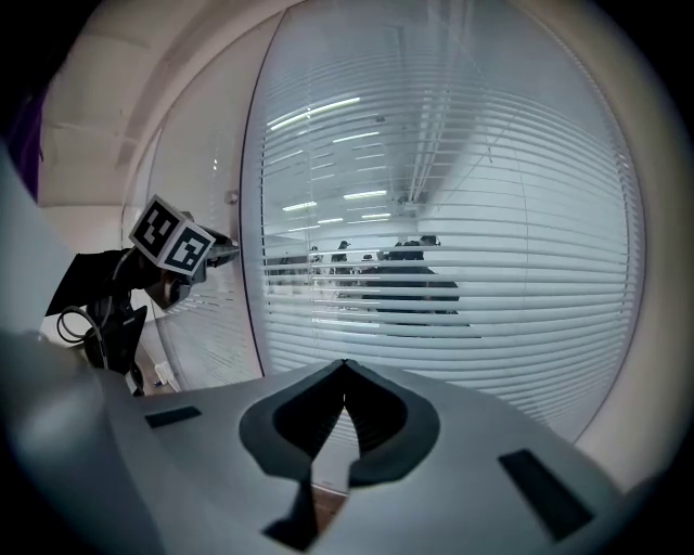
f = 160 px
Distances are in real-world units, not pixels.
**The spot at [373, 305] and the spot at [458, 164]: distance? Roughly is fine. Write numbers in words.**
Twenty-six centimetres.

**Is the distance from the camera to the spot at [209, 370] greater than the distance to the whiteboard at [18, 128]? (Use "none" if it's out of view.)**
none

**Which has the lower depth value, the slats at [412, 271] or the spot at [315, 293]? (Use "none" if it's out of view.)**
The slats at [412, 271].

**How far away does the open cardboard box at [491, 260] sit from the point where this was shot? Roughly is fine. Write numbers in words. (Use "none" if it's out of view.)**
none

